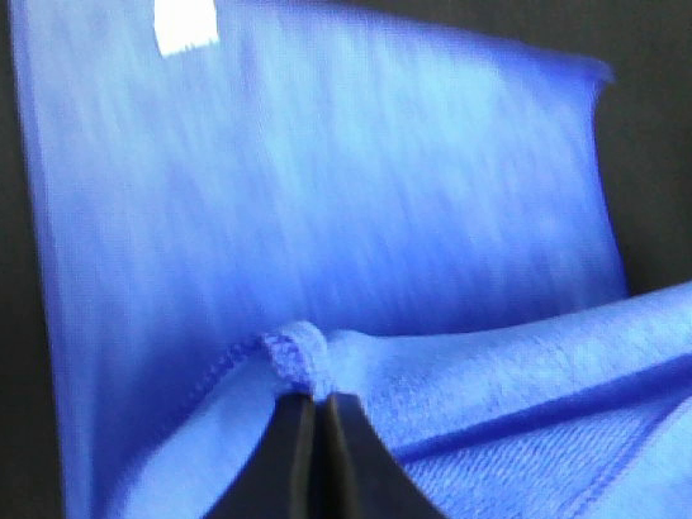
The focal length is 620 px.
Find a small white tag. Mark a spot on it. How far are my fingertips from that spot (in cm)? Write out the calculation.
Where the fingertips would meet: at (314, 440), depth ≈ 12.1 cm
Small white tag: at (185, 22), depth ≈ 27.0 cm
Forward = object depth - fingertip depth = 27.0 - 12.1 = 14.9 cm
Right of the fingertips ≈ -5.5 cm
Down from the fingertips ≈ -14.1 cm
Distance = sqrt(forward^2 + right^2 + down^2) = sqrt(14.9^2 + (-5.5)^2 + (-14.1)^2) = 21.2 cm
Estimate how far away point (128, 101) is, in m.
0.248
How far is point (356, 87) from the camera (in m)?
0.314
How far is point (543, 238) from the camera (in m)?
0.364
